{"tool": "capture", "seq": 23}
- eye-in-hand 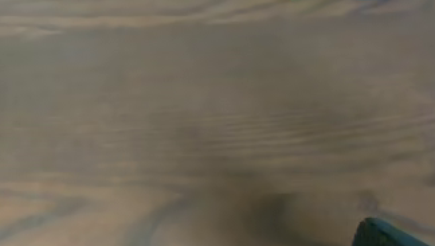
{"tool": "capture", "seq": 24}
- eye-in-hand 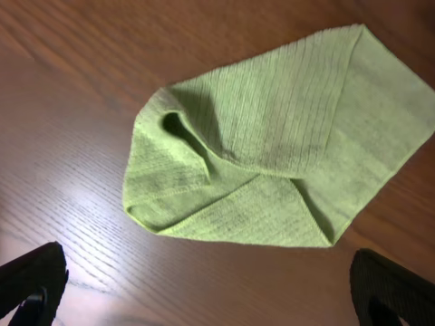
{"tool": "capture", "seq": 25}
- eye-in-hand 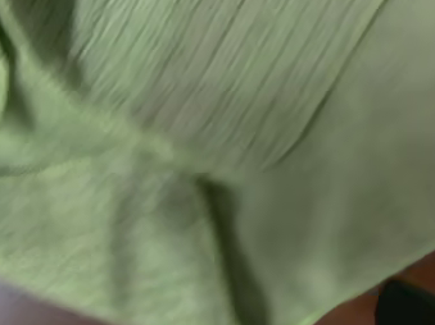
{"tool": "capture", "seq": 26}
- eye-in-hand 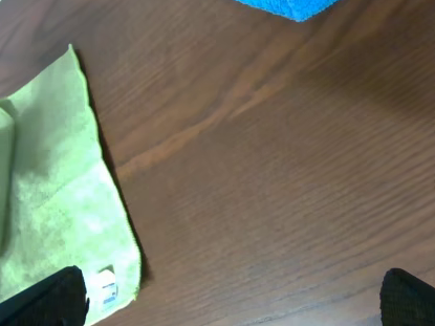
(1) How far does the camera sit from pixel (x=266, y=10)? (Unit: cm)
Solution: 29.1cm
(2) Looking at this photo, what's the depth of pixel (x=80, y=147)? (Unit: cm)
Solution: 37.0cm
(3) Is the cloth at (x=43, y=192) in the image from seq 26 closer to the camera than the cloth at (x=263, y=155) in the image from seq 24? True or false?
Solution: false
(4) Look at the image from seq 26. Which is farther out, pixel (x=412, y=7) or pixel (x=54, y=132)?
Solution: pixel (x=54, y=132)
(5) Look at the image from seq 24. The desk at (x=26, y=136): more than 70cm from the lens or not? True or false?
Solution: false
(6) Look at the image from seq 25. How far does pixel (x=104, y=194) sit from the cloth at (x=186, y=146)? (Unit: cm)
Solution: 4.1cm
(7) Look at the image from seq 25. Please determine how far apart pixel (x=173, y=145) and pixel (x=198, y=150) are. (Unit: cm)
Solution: 1.1cm
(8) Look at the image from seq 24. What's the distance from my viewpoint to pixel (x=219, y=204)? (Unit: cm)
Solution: 31.5cm
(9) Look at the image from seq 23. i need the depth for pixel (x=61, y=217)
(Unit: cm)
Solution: 32.0cm
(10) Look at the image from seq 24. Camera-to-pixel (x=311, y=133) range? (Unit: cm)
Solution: 31.2cm
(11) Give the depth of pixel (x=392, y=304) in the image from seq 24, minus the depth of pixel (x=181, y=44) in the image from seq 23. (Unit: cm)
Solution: -33.9cm
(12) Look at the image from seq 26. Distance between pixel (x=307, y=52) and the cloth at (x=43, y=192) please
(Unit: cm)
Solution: 31.6cm
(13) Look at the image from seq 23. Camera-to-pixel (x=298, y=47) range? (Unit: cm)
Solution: 42.2cm
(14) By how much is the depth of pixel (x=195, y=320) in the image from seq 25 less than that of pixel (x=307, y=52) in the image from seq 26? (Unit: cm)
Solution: 8.4cm
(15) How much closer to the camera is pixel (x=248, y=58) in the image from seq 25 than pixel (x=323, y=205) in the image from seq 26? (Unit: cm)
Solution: 7.4cm
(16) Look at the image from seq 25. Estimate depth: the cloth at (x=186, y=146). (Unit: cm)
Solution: 17.6cm
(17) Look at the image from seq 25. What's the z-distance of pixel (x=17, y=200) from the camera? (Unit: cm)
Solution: 17.3cm
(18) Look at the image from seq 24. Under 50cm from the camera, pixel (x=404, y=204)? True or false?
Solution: true
